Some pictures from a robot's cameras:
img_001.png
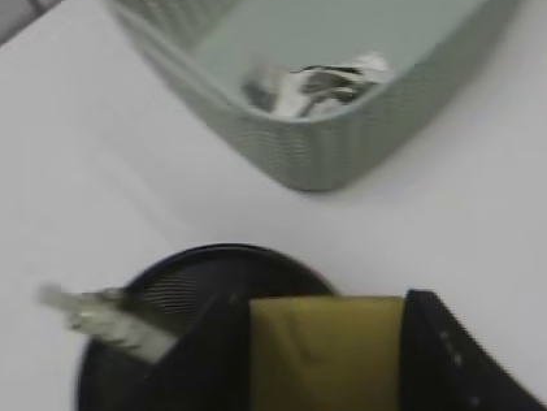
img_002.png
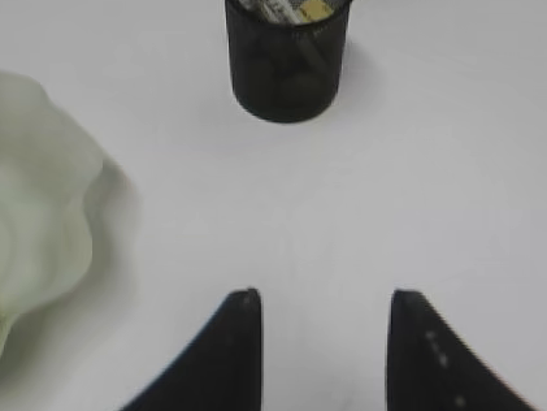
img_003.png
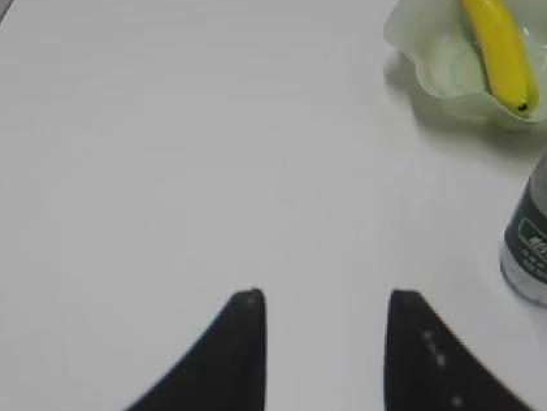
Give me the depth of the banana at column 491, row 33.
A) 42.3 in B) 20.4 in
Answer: B
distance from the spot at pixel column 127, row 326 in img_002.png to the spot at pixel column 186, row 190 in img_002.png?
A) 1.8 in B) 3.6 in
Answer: B
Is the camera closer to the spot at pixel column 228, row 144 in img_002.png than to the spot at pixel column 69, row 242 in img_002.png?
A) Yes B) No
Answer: B
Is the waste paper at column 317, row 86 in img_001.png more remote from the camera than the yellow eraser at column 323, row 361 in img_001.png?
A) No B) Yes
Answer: B
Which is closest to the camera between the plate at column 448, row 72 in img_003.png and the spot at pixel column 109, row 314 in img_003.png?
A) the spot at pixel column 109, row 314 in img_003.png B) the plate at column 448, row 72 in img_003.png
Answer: A
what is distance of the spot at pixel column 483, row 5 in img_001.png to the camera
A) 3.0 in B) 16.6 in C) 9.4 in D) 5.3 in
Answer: C
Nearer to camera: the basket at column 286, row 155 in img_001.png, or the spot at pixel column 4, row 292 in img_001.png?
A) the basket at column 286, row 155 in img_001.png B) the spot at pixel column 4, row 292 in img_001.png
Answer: A
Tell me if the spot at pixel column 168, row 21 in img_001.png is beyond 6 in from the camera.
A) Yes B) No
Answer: A
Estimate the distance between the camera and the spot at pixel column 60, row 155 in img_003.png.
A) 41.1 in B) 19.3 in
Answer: B
